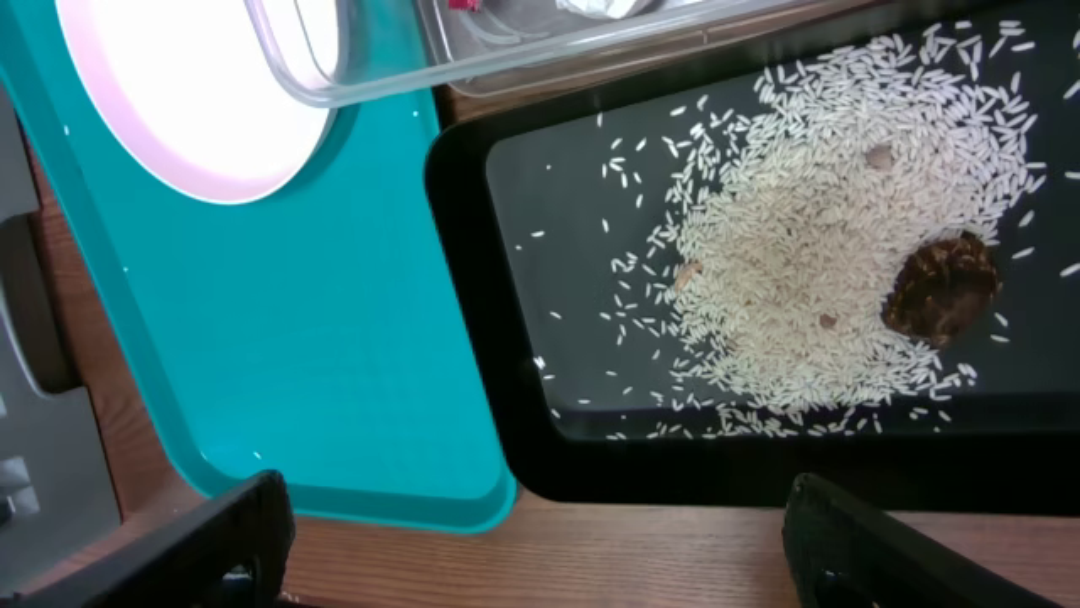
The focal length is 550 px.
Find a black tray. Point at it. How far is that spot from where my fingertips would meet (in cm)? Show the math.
Where the fingertips would meet: pixel (534, 503), depth ≈ 9.5 cm
Black tray: pixel (500, 196), depth ≈ 27.0 cm
Ahead = object depth - fingertip depth = 27.0 - 9.5 = 17.5 cm
Right of the fingertips ≈ -1.7 cm
Down from the fingertips ≈ -8.6 cm
Straight-line distance = sqrt(ahead^2 + right^2 + down^2) = sqrt(17.5^2 + (-1.7)^2 + (-8.6)^2) = 19.6 cm
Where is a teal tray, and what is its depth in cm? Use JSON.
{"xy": [279, 301], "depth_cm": 35.0}
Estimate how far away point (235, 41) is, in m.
0.292
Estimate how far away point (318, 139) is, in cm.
28.4
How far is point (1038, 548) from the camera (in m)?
0.237
